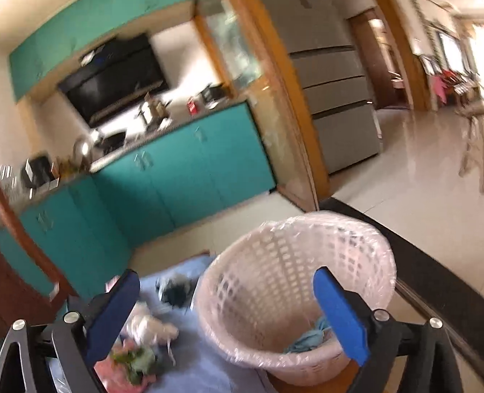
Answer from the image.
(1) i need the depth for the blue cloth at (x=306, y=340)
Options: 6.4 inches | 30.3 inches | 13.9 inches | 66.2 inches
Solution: 13.9 inches
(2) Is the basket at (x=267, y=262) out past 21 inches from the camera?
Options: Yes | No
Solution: No
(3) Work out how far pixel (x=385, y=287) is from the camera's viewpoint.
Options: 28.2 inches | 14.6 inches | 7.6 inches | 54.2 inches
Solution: 7.6 inches
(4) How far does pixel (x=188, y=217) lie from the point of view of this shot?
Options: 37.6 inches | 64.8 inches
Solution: 64.8 inches
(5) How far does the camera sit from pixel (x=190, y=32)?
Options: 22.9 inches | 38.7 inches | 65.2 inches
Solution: 65.2 inches
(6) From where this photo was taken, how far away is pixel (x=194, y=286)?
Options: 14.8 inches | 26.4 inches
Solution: 14.8 inches
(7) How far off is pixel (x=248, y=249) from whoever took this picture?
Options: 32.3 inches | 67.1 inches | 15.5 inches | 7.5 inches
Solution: 15.5 inches
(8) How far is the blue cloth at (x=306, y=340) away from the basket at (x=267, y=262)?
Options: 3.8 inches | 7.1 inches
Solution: 7.1 inches
